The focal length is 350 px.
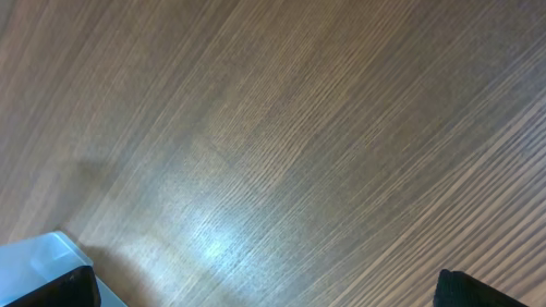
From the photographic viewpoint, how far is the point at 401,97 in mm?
306

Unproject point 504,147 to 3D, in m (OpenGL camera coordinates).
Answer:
(0.190, 0.005, -0.287)

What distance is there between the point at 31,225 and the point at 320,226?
1.271ft

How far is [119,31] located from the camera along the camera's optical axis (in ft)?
1.26

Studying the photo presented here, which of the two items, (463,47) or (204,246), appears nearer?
(463,47)

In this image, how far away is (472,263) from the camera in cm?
30.7

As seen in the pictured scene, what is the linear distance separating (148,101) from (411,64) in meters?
0.27

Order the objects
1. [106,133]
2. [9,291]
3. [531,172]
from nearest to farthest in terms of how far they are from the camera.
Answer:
[531,172]
[9,291]
[106,133]

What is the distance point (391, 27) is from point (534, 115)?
0.13 m

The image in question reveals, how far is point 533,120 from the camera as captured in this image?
27.9cm

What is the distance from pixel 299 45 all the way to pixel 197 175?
0.558ft

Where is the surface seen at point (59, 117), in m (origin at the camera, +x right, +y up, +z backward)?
(-0.258, 0.044, -0.427)

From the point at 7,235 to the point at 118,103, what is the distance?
26.9cm

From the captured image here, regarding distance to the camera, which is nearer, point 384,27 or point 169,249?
point 384,27

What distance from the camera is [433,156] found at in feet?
1.00

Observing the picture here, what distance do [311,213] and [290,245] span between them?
0.04 meters

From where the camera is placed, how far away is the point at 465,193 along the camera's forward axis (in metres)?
0.30

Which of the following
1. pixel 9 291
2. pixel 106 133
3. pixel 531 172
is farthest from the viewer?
pixel 106 133

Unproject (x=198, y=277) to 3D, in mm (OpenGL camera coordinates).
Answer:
(-83, -139, -395)

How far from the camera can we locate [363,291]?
0.34m

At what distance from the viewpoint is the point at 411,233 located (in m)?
0.32

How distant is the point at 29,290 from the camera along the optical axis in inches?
13.88

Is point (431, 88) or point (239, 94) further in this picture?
point (239, 94)
